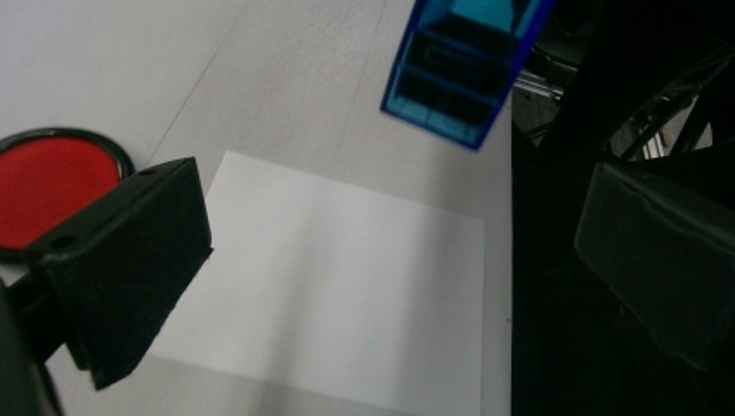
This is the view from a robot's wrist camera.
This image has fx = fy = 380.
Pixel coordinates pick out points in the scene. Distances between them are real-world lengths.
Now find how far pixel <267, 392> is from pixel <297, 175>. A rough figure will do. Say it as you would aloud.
Four inches.
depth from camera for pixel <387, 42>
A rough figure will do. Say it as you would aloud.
Eleven inches.
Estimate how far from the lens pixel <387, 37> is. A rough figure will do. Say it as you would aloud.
Eleven inches.
